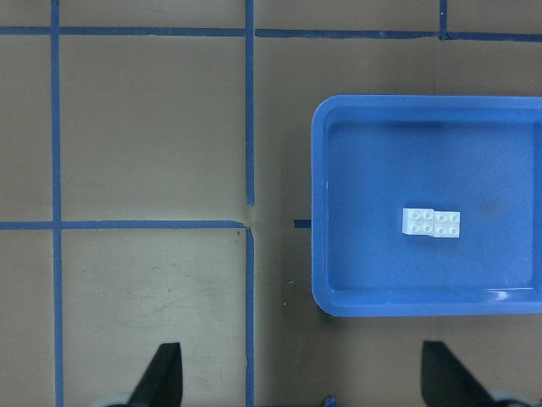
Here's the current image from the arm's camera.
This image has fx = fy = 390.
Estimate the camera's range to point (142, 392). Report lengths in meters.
Around 0.11 meters.
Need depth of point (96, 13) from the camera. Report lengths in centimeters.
About 49 centimeters.
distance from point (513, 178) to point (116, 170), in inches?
Somewhere around 20 inches.
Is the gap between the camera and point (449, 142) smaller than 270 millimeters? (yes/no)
No.
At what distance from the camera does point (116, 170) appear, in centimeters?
Maybe 49 centimeters.
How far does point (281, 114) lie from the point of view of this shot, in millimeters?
It's 497 millimeters away.
